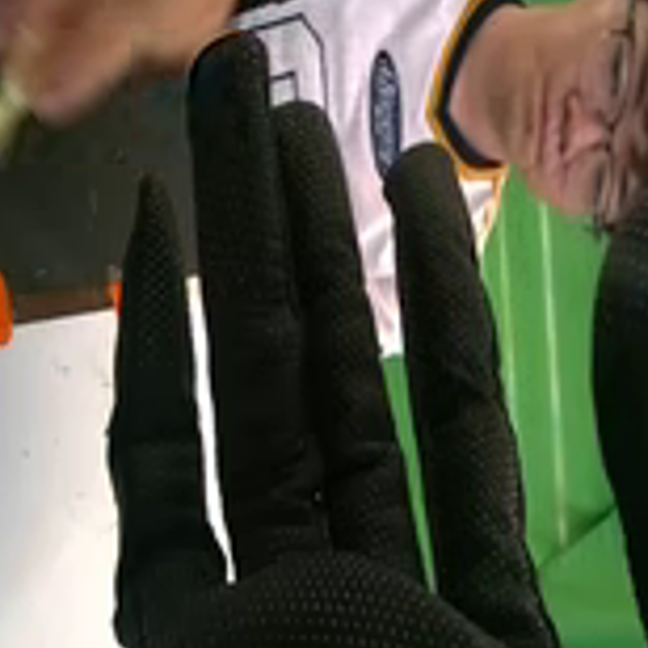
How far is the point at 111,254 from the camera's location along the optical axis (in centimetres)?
26.8

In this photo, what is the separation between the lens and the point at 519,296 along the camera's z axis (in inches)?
48.52

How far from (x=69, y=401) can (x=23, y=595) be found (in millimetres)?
54

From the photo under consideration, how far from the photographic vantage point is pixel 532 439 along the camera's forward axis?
1236mm

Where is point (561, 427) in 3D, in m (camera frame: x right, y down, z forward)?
(0.626, 0.153, 1.225)

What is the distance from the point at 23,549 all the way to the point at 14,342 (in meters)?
0.048

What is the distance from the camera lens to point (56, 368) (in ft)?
0.720

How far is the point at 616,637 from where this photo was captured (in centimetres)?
120.6

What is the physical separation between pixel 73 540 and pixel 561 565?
4.236ft

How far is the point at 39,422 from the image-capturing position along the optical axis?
20.7 centimetres

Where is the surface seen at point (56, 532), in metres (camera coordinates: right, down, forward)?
(-0.118, 0.052, 0.209)

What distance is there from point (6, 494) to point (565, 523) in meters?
1.320

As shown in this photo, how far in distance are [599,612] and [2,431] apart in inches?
54.88

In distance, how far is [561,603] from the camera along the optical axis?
4.029 ft

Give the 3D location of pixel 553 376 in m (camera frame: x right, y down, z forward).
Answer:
(0.600, 0.078, 1.222)

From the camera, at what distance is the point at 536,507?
1.237 meters

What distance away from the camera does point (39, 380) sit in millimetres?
209
